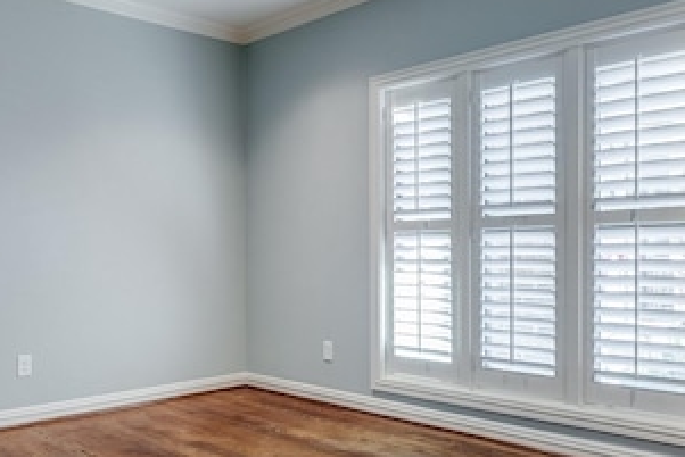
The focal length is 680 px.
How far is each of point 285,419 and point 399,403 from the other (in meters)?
0.70

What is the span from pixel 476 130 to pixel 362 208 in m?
0.93

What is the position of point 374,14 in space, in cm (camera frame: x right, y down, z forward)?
(19, -133, 434)

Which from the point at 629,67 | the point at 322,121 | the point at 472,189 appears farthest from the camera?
the point at 322,121

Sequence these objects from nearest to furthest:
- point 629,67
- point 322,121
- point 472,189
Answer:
point 629,67
point 472,189
point 322,121

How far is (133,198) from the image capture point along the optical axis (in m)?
4.51

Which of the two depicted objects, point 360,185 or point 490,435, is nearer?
point 490,435

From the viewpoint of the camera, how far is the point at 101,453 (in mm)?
3354

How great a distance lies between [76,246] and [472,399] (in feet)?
8.43

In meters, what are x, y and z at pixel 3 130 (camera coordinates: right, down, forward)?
(-1.97, -0.56, 3.91)

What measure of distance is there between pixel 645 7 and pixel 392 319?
2.14 metres

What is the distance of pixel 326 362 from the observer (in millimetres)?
4549

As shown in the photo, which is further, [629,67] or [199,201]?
[199,201]

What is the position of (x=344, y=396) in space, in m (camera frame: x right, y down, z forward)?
(0.01, 1.11, 4.40)

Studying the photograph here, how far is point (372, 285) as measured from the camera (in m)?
4.28

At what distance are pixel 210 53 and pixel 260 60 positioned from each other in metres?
0.37

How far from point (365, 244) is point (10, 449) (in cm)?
233

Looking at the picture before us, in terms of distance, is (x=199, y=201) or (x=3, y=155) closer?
(x=3, y=155)

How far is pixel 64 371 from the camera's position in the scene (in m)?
4.11

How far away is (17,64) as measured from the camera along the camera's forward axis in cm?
399

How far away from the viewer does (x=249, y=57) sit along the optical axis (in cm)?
520

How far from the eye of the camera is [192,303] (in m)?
4.80

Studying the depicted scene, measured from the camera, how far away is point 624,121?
10.4 ft
